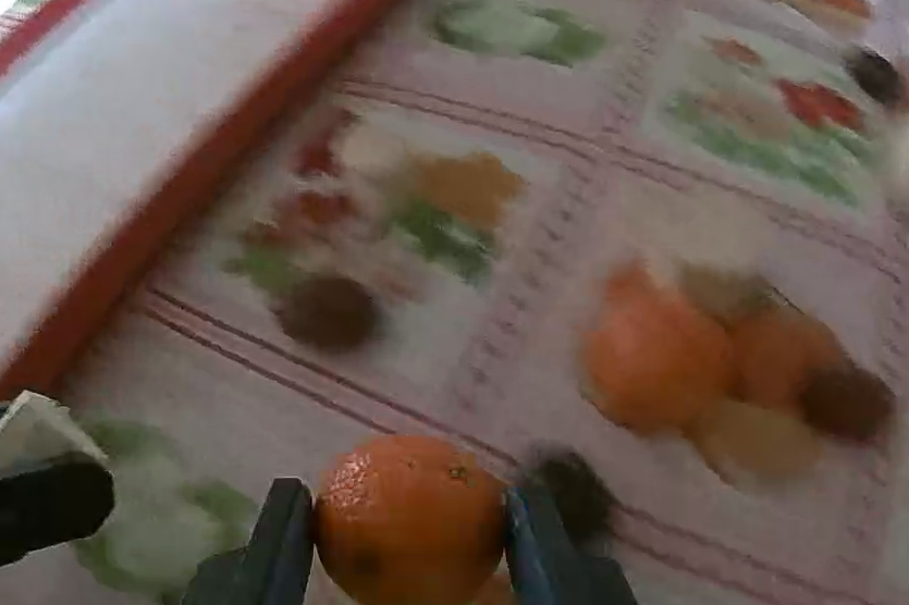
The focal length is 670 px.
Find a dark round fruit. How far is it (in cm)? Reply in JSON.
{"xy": [330, 313], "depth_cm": 20.4}
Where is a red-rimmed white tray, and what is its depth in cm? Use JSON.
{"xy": [34, 190], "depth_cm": 26.2}
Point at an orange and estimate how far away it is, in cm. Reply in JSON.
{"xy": [408, 515], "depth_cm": 10.9}
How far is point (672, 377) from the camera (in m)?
0.155
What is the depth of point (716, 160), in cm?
21.9
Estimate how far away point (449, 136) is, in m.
0.242
